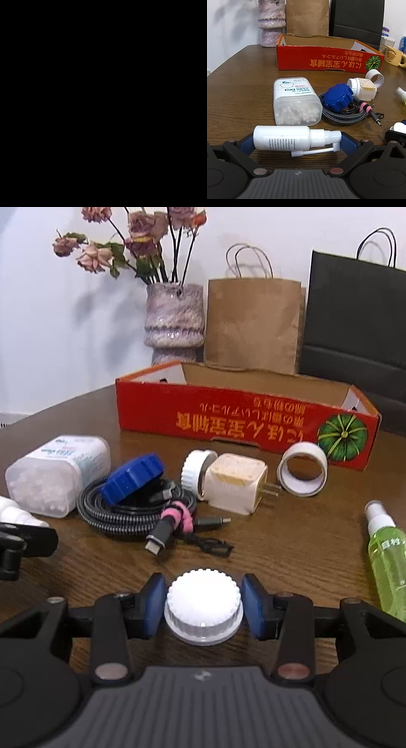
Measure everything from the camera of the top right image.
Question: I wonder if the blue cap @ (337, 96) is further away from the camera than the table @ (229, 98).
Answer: nope

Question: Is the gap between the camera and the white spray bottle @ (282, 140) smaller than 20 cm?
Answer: yep

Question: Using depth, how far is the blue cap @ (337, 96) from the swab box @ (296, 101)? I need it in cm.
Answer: 6.9 cm

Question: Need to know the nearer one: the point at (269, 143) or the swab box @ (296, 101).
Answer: the point at (269, 143)

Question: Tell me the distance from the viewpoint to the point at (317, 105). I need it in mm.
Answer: 174 mm

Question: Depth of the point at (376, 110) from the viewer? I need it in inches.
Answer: 9.2 in

